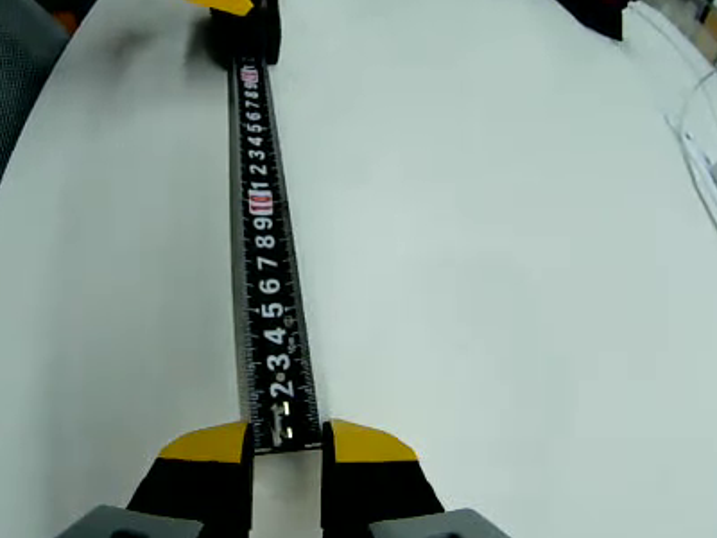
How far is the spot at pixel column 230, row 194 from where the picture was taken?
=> about 7 inches
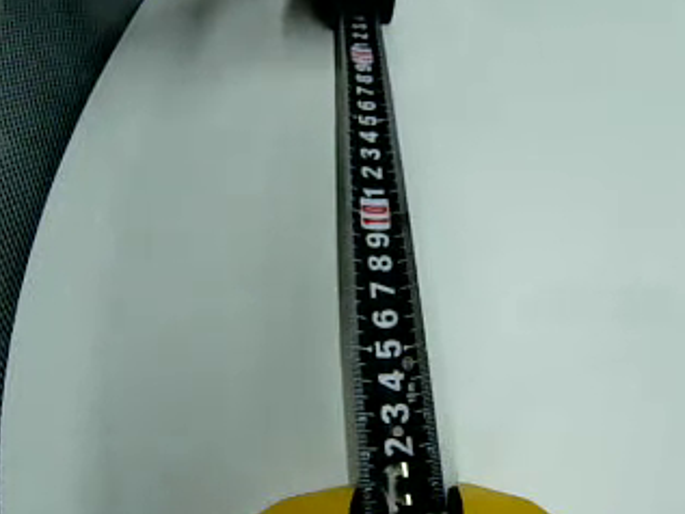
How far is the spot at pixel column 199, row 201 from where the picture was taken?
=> about 8 inches
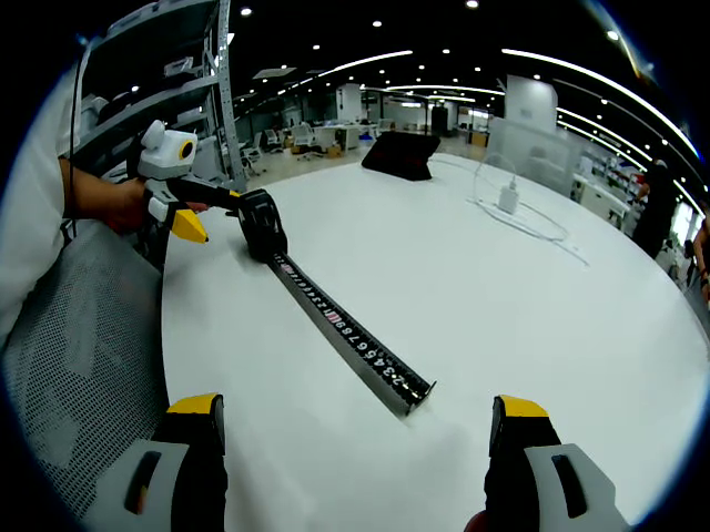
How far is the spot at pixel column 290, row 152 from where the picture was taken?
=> about 162 inches
